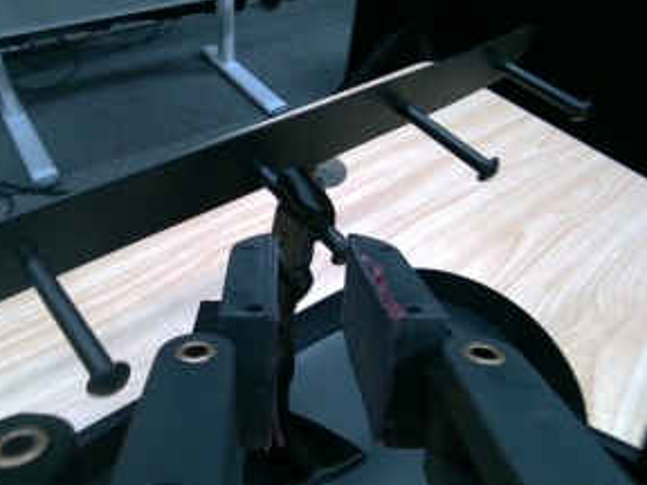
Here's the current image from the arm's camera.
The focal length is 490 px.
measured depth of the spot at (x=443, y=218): 41.4 cm.
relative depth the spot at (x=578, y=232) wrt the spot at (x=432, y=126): 25.3 cm.
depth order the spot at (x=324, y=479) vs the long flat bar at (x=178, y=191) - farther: The spot at (x=324, y=479).
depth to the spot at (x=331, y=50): 194.3 cm.
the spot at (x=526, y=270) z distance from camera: 38.7 cm.
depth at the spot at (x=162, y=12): 188.0 cm.
